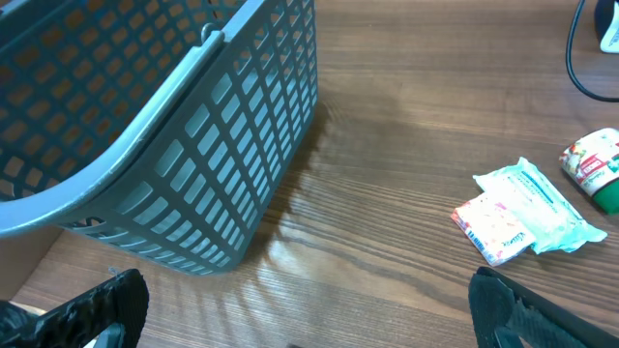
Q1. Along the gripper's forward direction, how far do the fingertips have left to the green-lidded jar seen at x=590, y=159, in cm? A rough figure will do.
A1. 26 centimeters

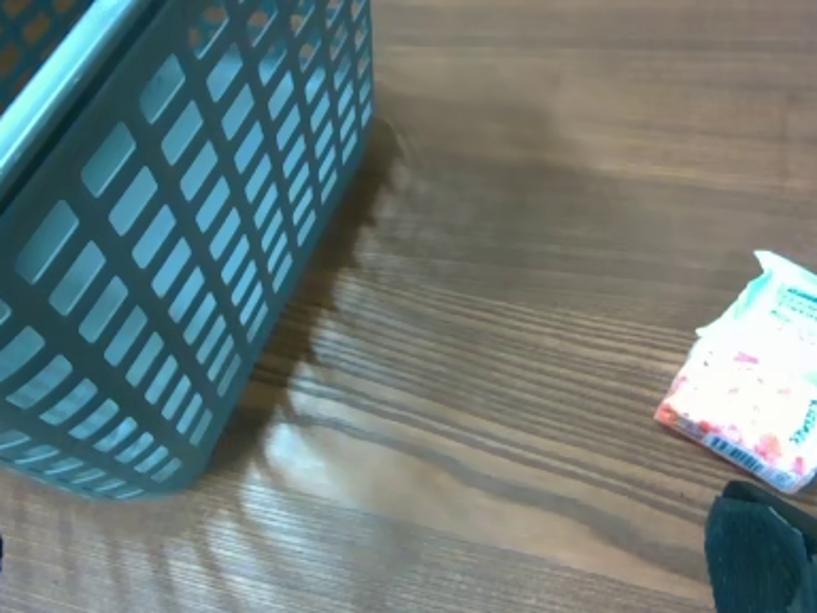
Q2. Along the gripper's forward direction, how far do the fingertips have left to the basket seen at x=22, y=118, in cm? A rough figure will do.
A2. 11 centimeters

